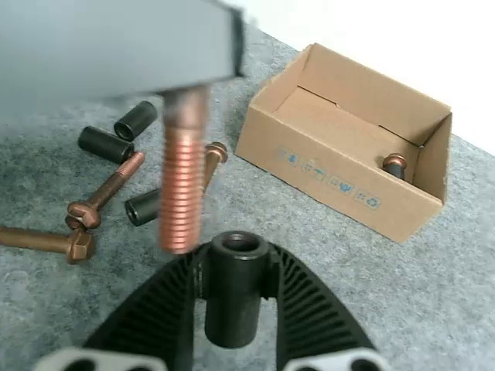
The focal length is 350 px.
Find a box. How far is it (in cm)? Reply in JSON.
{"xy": [323, 123], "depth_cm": 35.5}
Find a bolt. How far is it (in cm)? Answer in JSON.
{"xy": [78, 246], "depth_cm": 18.8}
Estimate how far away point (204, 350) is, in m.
0.18
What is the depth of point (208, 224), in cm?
23.6
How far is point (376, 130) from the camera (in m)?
0.37
